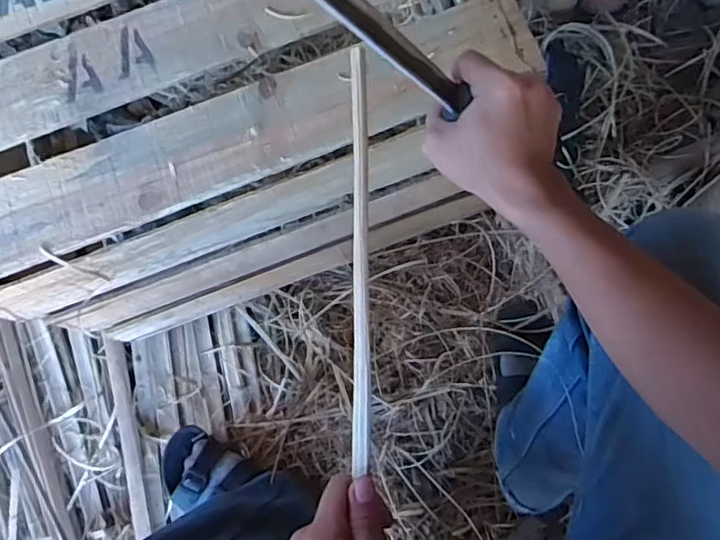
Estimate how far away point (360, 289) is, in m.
0.36
